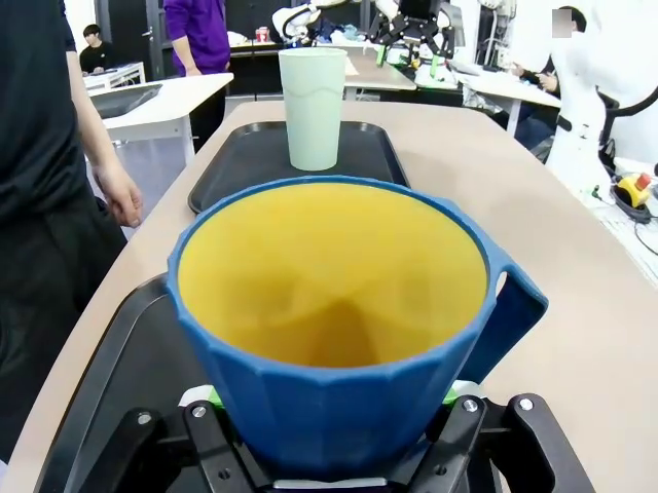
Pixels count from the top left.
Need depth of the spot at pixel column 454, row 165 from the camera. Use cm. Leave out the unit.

53.7

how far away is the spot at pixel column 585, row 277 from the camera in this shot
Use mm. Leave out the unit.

326

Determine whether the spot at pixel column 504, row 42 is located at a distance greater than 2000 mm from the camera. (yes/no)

Yes

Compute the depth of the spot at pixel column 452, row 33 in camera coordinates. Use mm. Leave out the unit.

554

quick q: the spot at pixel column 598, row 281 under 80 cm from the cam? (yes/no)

Yes

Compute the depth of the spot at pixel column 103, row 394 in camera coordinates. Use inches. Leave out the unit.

8.3

